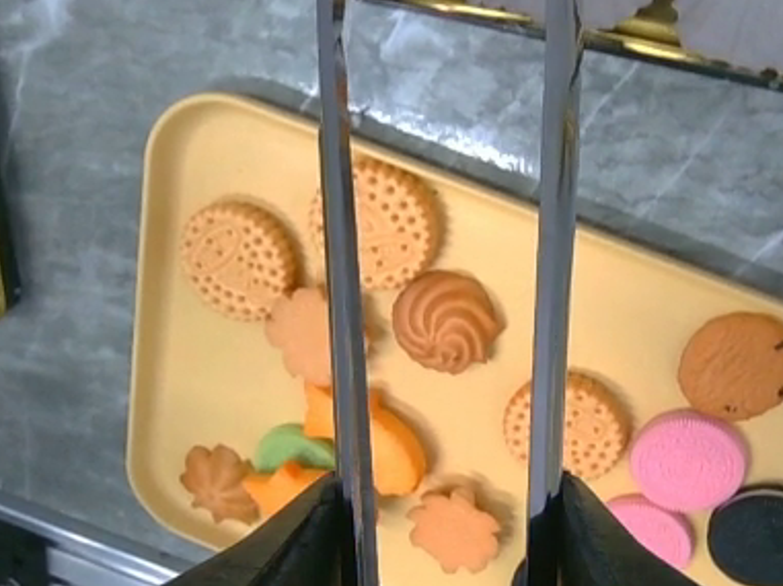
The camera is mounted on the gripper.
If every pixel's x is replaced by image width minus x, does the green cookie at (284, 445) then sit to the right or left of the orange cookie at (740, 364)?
right
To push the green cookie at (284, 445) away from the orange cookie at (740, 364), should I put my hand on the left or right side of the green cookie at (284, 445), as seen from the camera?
right
